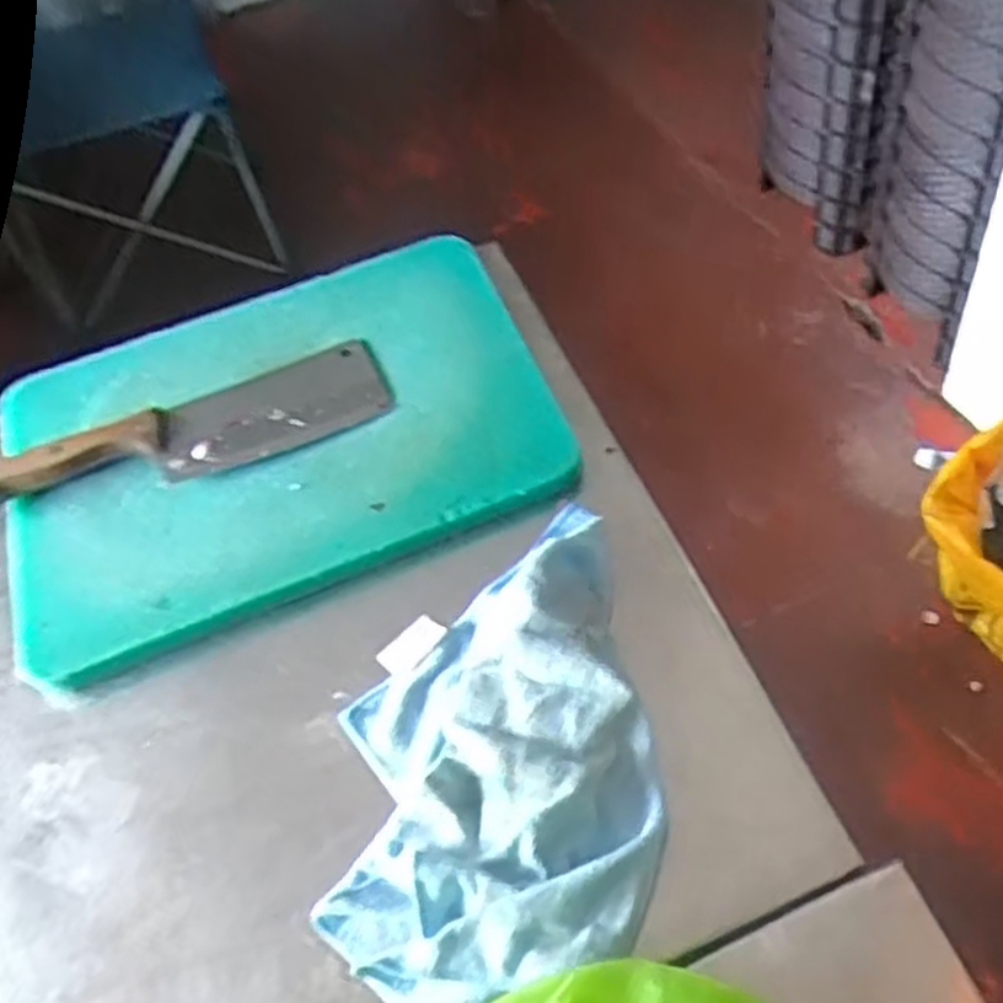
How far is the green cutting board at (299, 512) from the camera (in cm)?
71.8
